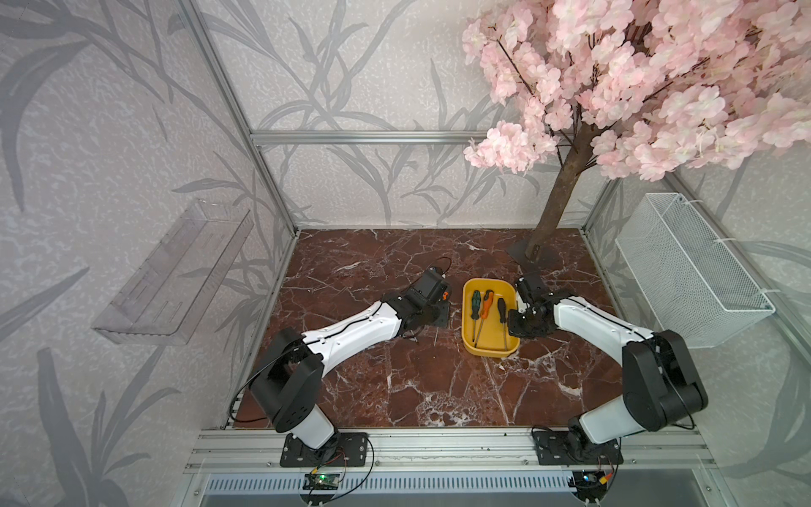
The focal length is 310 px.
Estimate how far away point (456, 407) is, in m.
0.81
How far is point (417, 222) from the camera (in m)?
1.26
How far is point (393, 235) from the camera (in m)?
1.21
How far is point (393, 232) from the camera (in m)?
1.22
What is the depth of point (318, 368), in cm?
43.5
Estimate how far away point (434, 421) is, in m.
0.79
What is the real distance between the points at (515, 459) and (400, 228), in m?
0.83
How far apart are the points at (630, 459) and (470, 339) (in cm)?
46.3
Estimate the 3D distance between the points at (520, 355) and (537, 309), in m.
0.29
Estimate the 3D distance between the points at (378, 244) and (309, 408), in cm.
76.0
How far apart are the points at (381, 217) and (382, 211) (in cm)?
3.3
